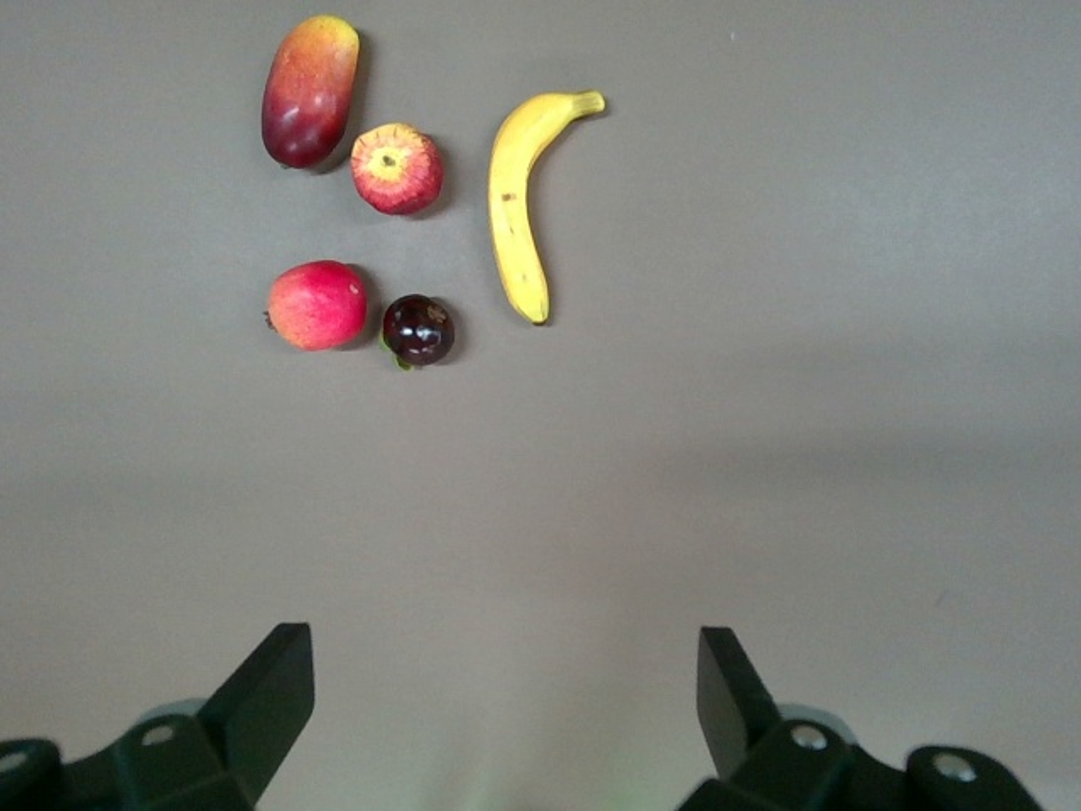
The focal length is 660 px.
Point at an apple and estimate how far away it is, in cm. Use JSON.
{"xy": [396, 161], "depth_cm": 50.1}
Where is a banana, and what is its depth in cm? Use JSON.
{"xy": [534, 125], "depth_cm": 51.7}
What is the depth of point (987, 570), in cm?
58.9
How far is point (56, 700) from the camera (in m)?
0.690
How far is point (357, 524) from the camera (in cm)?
62.9
